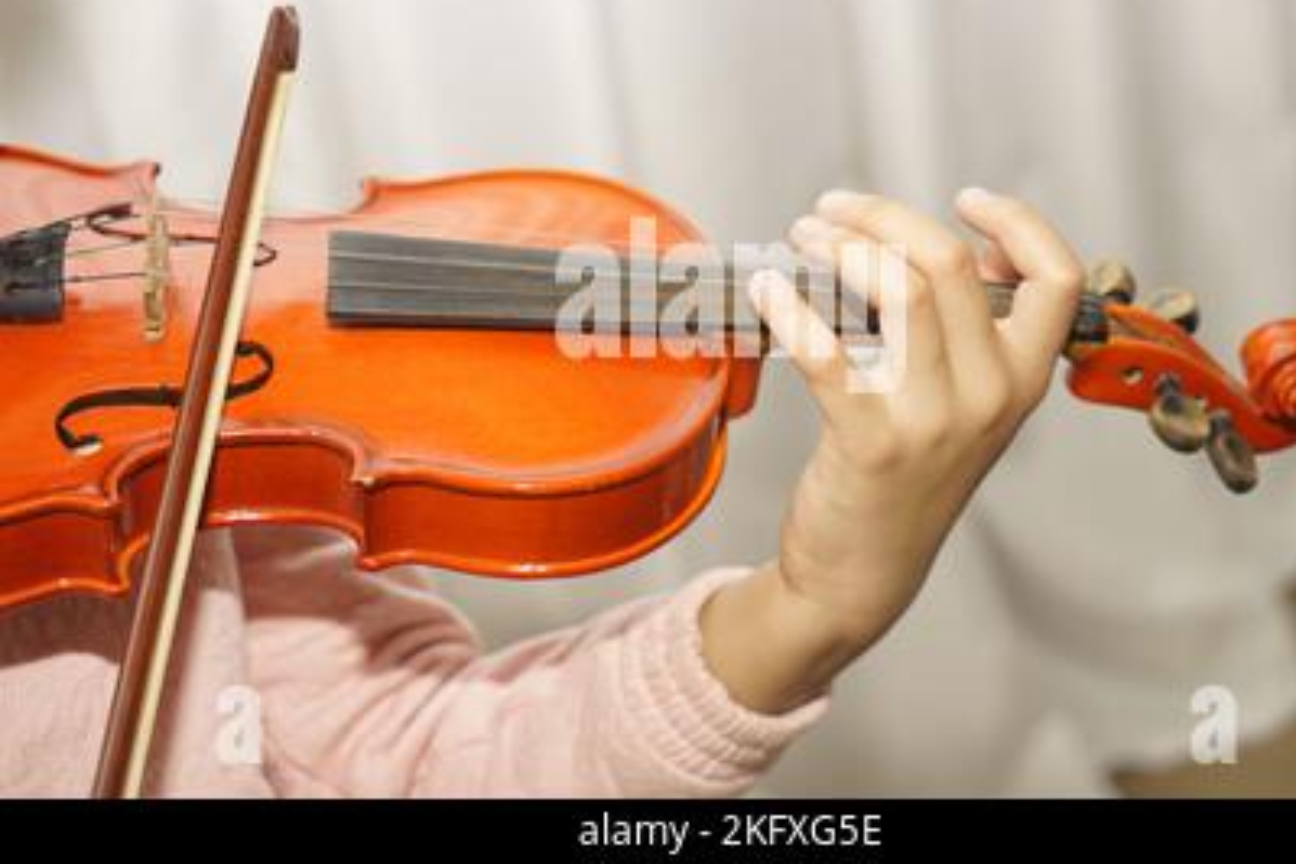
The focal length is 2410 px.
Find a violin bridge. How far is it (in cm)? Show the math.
Pixel: (157, 277)
Edges: (154, 209), (154, 339)
Size in pixels = 339 - 209 = 130 px
Real size ~ 4.0 cm
Distance from the camera = focal length * real size / size in pixels = 2410 * 4.0 / 130 = 74.2 cm
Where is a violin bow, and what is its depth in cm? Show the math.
Pixel: (196, 423)
Edges: (118, 794), (287, 8)
Size in pixels = sqrt((287 - 118)**2 + (794 - 8)**2) = 804 px
Real size ~ 22.4 cm
Distance from the camera = focal length * real size / size in pixels = 2410 * 22.4 / 804 = 67.1 cm
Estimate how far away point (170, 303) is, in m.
0.749
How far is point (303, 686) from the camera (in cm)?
80.0
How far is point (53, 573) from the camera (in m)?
0.687
